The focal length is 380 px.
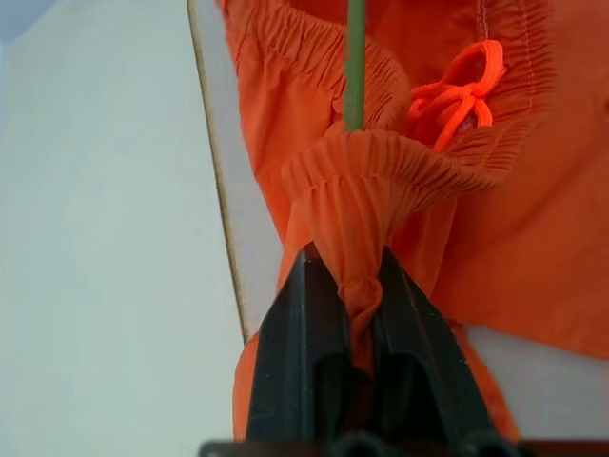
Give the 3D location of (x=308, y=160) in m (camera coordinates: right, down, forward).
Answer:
(0.001, -0.013, 0.070)

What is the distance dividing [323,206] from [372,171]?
11 millimetres

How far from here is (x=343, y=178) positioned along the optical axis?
6.7cm

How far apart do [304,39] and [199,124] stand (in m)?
0.239

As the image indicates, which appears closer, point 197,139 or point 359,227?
point 359,227

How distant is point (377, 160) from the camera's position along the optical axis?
67mm

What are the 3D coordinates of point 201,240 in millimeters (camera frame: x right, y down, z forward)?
(-82, 9, 299)

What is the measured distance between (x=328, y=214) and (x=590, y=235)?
6.11 inches

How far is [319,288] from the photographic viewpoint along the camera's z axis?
2.59 inches

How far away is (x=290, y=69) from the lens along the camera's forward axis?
133 millimetres

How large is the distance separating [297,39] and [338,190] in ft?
0.277

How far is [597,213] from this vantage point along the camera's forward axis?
0.163 meters

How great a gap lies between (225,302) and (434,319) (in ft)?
0.730

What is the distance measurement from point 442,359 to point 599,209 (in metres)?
0.152

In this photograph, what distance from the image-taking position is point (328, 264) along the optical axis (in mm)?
67

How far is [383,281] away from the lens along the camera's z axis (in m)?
0.068

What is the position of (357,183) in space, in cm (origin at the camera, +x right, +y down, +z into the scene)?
(1.0, -0.8, 6.7)

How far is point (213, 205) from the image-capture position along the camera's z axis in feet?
0.996

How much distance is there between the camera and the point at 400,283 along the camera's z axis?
68 millimetres

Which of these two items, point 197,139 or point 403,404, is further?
point 197,139
